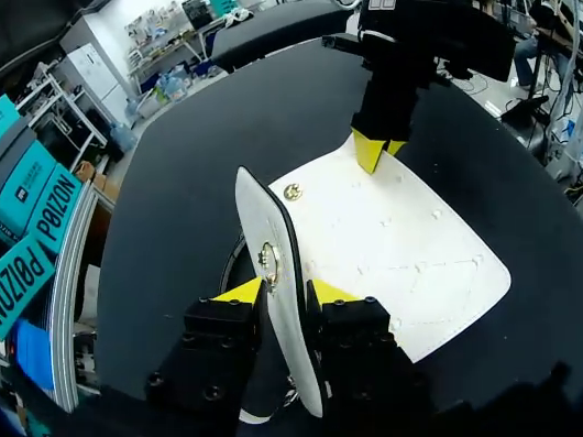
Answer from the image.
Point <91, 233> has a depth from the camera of 31.7 inches.
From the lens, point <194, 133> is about 16.7 inches away.
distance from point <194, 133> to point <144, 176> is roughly 5.6 inches
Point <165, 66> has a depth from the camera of 139.1 inches.
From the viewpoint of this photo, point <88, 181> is 26.5 inches away.
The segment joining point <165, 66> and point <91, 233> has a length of 177.7 inches.
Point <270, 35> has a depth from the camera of 30.5 inches.
